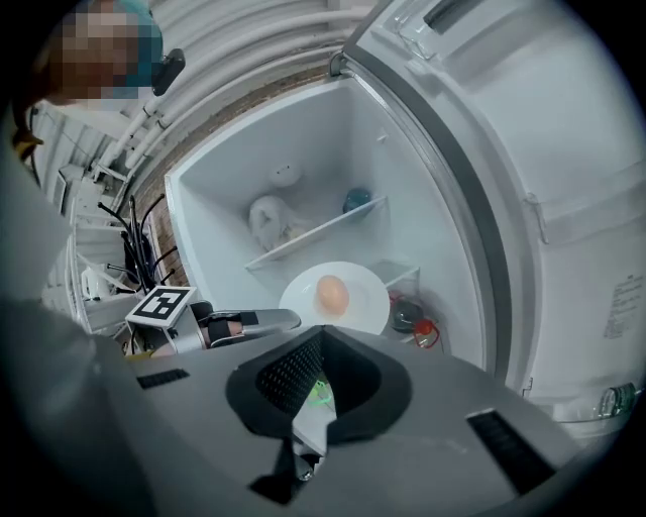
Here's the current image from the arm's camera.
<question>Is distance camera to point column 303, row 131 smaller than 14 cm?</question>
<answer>no</answer>
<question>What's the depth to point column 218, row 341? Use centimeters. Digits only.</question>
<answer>11.2</answer>
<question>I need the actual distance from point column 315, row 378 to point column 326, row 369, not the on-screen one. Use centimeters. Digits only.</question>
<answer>1.2</answer>
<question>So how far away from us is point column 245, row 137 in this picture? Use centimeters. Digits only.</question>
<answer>24.4</answer>
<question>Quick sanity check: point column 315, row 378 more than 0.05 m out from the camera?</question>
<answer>yes</answer>
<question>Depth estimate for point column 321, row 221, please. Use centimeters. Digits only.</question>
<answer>61.1</answer>
